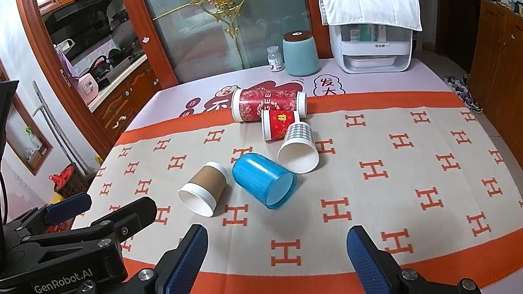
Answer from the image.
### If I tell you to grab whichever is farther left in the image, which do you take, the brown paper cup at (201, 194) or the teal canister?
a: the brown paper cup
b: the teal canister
a

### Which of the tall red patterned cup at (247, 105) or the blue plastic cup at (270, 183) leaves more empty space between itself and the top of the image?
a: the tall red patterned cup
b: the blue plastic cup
b

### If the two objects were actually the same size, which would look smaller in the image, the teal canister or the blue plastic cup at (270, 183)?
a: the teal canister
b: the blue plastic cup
a

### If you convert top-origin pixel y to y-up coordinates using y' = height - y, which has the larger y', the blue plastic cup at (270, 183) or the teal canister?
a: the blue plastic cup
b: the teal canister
b

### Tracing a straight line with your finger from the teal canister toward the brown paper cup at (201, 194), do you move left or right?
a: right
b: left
b

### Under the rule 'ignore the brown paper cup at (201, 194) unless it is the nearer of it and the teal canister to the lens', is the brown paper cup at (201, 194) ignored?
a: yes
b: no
b

